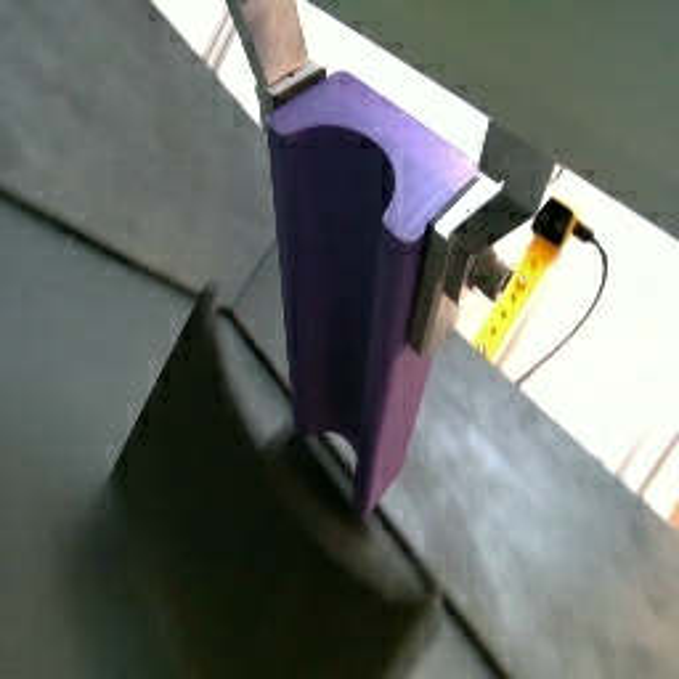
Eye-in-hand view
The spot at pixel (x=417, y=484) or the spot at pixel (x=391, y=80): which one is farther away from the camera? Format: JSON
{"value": "spot at pixel (x=391, y=80)"}
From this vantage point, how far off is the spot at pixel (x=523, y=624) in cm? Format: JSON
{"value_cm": 30.4}
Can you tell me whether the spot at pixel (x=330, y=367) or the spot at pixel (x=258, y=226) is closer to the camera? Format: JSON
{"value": "spot at pixel (x=330, y=367)"}
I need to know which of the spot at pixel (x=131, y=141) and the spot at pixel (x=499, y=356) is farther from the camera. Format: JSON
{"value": "spot at pixel (x=499, y=356)"}
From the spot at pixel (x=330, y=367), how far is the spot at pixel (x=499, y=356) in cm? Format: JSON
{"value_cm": 41.2}
